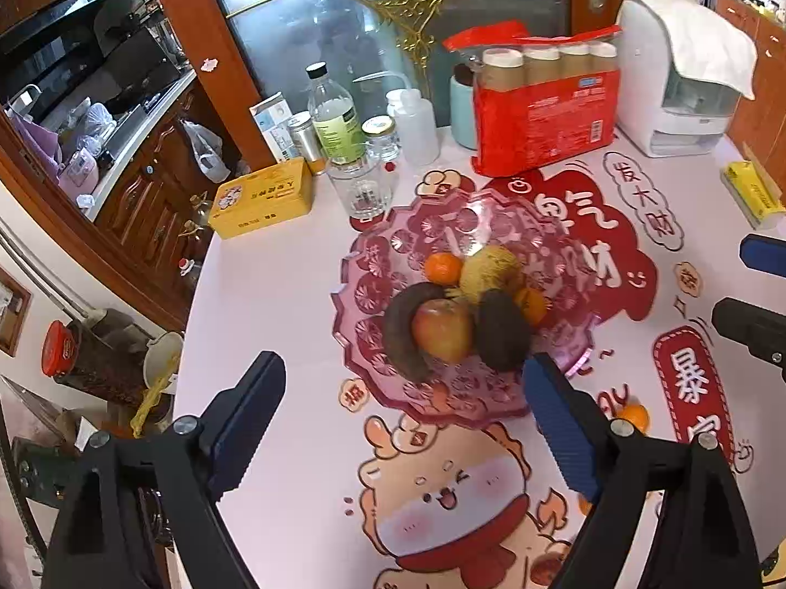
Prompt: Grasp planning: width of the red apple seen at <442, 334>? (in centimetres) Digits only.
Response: 5.8

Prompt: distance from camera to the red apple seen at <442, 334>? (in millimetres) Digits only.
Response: 315

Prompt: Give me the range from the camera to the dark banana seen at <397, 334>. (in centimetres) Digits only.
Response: 33.2

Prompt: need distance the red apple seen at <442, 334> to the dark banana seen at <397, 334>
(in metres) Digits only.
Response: 0.046

